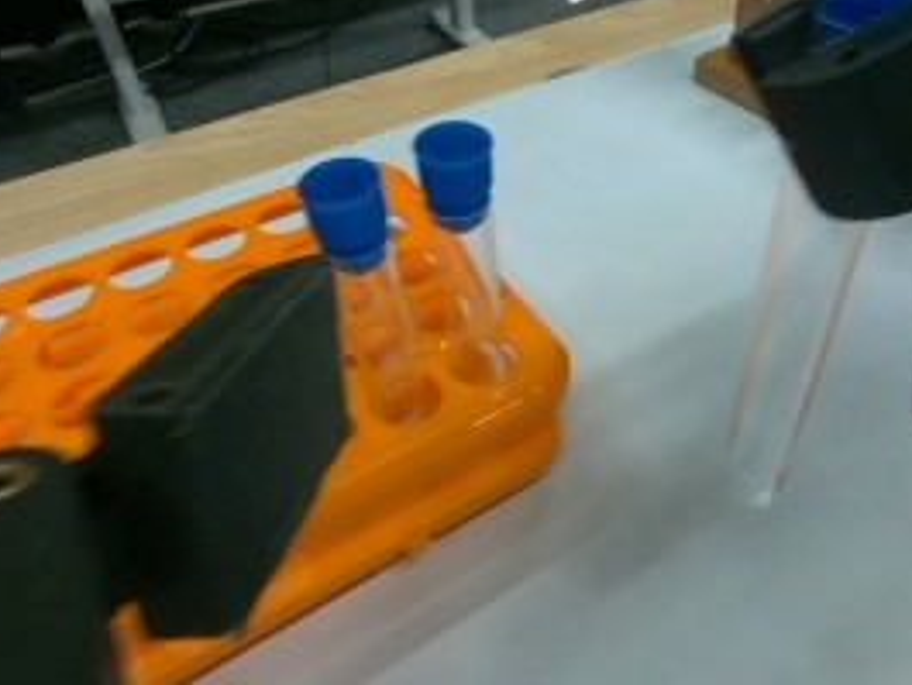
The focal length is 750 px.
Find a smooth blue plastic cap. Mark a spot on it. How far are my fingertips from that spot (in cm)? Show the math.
Where the fingertips would meet: pixel (628, 323), depth ≈ 11.4 cm
Smooth blue plastic cap: pixel (449, 146), depth ≈ 15.3 cm
Ahead = object depth - fingertip depth = 15.3 - 11.4 = 3.9 cm
Right of the fingertips ≈ -3.3 cm
Down from the fingertips ≈ -3.3 cm
Distance = √(ahead² + right² + down²) = √(3.9² + (-3.3)² + (-3.3)²) = 6.1 cm
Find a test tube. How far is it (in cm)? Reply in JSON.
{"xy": [342, 201], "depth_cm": 13.9}
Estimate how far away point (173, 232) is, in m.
0.236
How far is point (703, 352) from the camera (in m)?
0.265
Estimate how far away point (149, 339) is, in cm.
20.3
